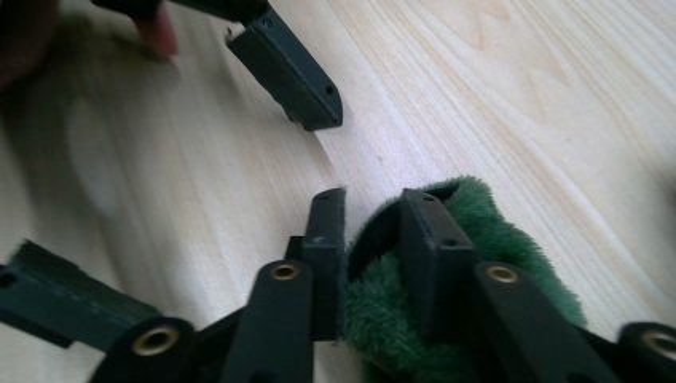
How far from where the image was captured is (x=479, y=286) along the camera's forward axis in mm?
62

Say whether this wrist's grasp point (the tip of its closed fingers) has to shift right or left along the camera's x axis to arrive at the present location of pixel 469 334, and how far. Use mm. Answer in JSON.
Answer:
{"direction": "right", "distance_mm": 17}

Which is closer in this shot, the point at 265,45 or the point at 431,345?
the point at 431,345

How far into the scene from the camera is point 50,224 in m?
0.119

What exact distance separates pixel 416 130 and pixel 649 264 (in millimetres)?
90

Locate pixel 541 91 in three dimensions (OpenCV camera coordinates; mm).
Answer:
(84, -41, 142)

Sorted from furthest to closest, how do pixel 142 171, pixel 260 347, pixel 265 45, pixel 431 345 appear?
pixel 142 171
pixel 265 45
pixel 431 345
pixel 260 347

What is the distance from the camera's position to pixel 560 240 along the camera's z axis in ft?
0.387

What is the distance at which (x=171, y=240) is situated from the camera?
11.7cm

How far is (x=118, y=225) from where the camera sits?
119mm

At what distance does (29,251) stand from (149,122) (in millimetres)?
70

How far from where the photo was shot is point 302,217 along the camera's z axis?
12.0 cm

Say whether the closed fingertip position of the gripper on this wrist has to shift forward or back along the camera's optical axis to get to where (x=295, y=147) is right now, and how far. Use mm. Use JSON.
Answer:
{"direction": "forward", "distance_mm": 19}

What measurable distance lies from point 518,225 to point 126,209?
0.137 metres

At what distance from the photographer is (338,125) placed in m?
0.117

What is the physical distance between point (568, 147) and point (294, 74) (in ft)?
0.350

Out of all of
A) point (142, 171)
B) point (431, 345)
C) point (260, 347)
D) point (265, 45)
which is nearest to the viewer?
point (260, 347)

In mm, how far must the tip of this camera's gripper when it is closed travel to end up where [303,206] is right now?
23

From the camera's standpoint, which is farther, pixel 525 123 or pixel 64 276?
pixel 525 123

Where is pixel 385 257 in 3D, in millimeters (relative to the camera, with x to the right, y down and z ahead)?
(12, 17, 88)

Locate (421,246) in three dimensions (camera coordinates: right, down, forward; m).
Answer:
(0.018, 0.012, 0.073)

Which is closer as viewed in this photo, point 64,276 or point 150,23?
point 64,276

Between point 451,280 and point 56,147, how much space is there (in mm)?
147

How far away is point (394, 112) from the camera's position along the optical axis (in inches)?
5.40

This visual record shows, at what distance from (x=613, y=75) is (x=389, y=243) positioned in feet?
0.431

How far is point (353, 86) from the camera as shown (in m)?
0.142

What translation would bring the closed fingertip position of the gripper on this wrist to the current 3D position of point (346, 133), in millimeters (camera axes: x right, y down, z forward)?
(-5, -29, 21)
